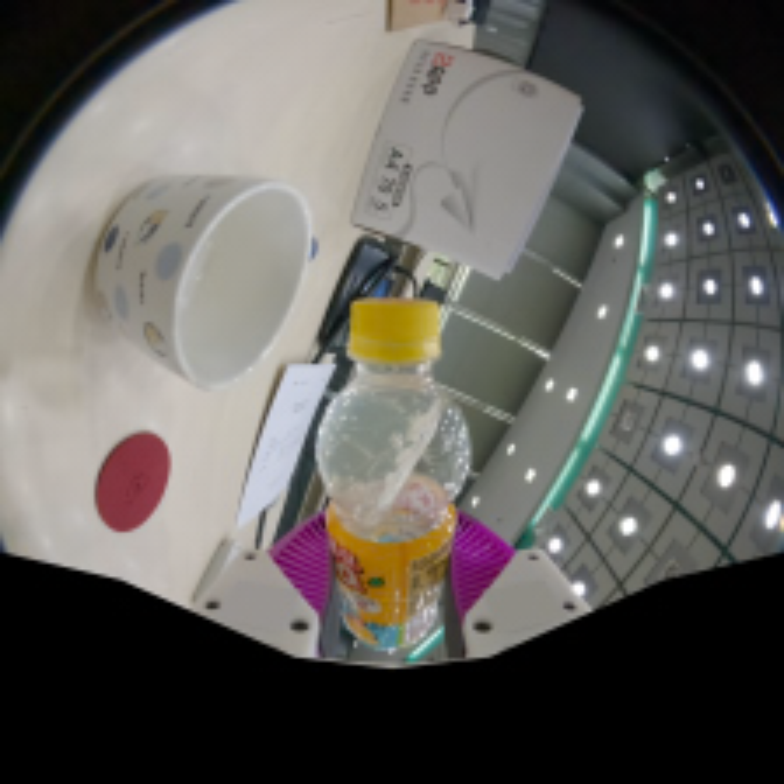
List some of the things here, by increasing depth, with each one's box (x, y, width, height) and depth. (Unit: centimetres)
white paper cup: [94, 175, 221, 213]; 15.2 cm
white paper sheet: [238, 364, 98, 161]; 48.0 cm
black cable: [312, 259, 84, 105]; 50.3 cm

